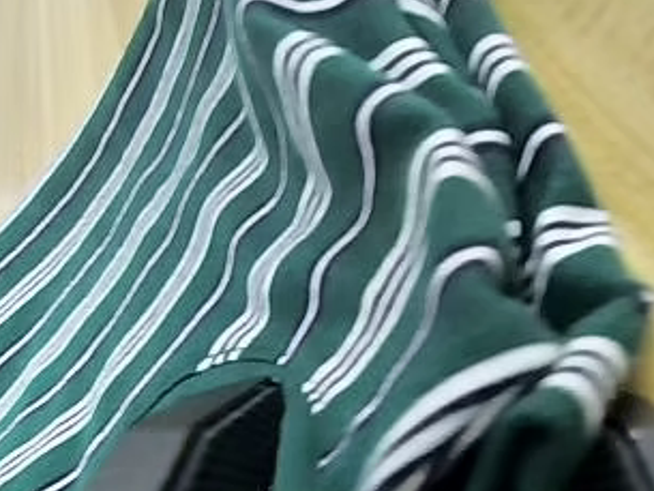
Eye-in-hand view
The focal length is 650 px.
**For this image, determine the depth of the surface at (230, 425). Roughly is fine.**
3 inches.

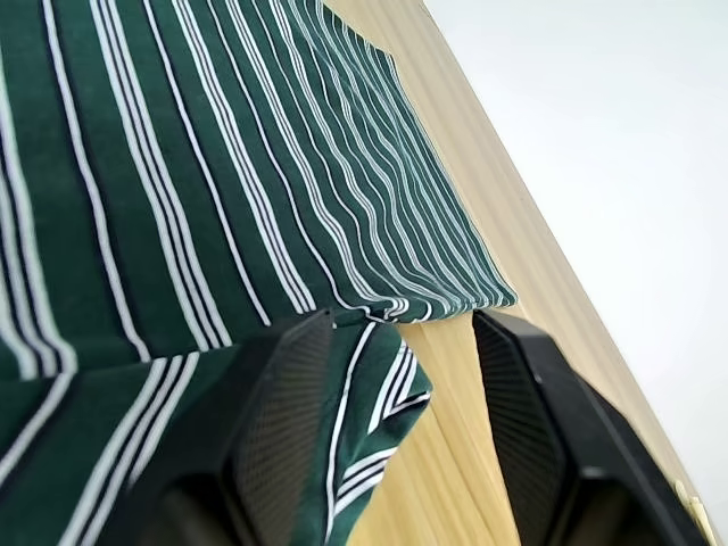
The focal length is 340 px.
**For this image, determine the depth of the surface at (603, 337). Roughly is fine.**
23 inches.

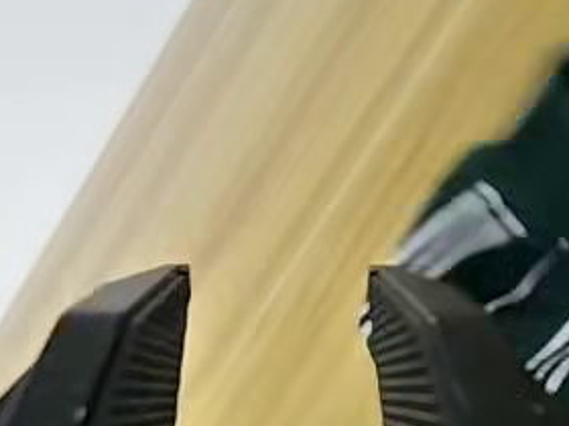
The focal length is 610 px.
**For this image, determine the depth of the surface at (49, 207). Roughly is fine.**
21 inches.

